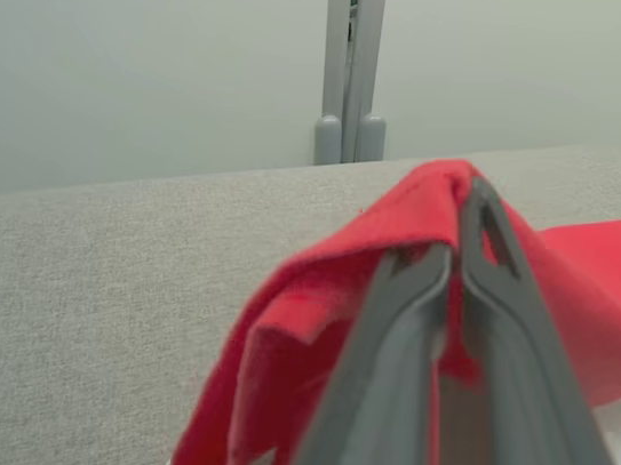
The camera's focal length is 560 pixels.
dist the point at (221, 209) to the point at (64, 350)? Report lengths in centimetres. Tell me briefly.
Looks like 14.1 cm.
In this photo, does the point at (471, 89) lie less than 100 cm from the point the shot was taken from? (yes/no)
Yes.
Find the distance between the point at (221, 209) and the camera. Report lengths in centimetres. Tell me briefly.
Around 41.3 cm.
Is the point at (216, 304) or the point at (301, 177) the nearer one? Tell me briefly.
Going with the point at (216, 304).
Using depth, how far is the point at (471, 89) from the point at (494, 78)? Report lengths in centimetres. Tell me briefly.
That's roughly 4.3 cm.
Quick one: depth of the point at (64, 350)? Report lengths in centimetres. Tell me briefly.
It's roughly 30.5 cm from the lens.
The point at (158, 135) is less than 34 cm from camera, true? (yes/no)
No.
